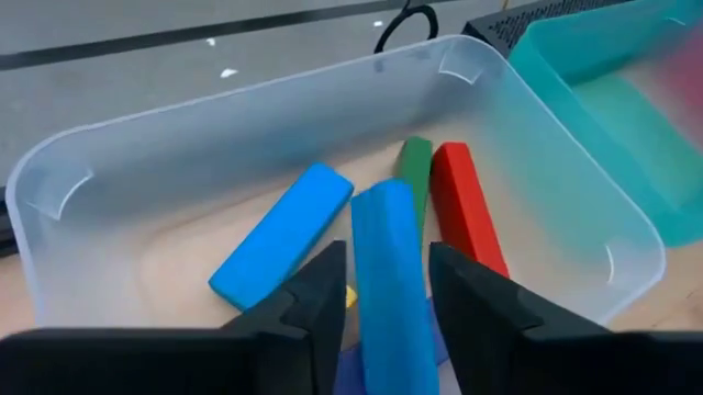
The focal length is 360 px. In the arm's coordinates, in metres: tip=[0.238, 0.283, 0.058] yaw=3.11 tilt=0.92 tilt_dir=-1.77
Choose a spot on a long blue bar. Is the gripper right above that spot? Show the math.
Long blue bar: pixel (387, 275)
Spot straight below the gripper: (376, 276)
Error right in the image ≈ 0.003 m
Error up in the image ≈ 0.000 m
Image right, in the arm's axes = (cos(yaw), sin(yaw)) = (cos(3.11), sin(3.11)) = (-1.000, 0.032)
Image up, in the arm's axes = (-sin(yaw), cos(yaw)) = (-0.032, -1.000)
Move = error right × image right + error up × image up = 0.003 × (-1.000, 0.032) + 0.000 × (-0.032, -1.000) = (-0.003, 0.000) m
Target = tip + move = (0.238, 0.283) + (-0.003, 0.000) = (0.235, 0.283) m
Length of the move = √((-0.003)² + 0.000²) = 0.003 m
Lined up (within 0.02 m)? 0.003 < 0.02, so yes
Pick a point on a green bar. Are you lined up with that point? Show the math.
Green bar: pixel (414, 165)
Spot straight below the gripper: (376, 276)
Error right in the image ≈ 0.028 m
Error up in the image ≈ 0.069 m
Image right, in the arm's axes = (cos(yaw), sin(yaw)) = (cos(3.11), sin(3.11)) = (-1.000, 0.032)
Image up, in the arm's axes = (-sin(yaw), cos(yaw)) = (-0.032, -1.000)
Move = error right × image right + error up × image up = 0.028 × (-1.000, 0.032) + 0.069 × (-0.032, -1.000) = (-0.030, -0.068) m
Target = tip + move = (0.238, 0.283) + (-0.030, -0.068) = (0.208, 0.215) m
Length of the move = √((-0.030)² + (-0.068)²) = 0.074 m
Lined up (within 0.02 m)? 0.074 ≥ 0.02, so no
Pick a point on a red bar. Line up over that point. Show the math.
Red bar: pixel (467, 221)
Spot straight below the gripper: (376, 276)
Error right in the image ≈ 0.052 m
Error up in the image ≈ 0.040 m
Image right, in the arm's axes = (cos(yaw), sin(yaw)) = (cos(3.11), sin(3.11)) = (-1.000, 0.032)
Image up, in the arm's axes = (-sin(yaw), cos(yaw)) = (-0.032, -1.000)
Move = error right × image right + error up × image up = 0.052 × (-1.000, 0.032) + 0.040 × (-0.032, -1.000) = (-0.053, -0.038) m
Target = tip + move = (0.238, 0.283) + (-0.053, -0.038) = (0.185, 0.245) m
Length of the move = √((-0.053)² + (-0.038)²) = 0.065 m
Lined up before moving (within 0.02 m)? 0.065 ≥ 0.02, so no
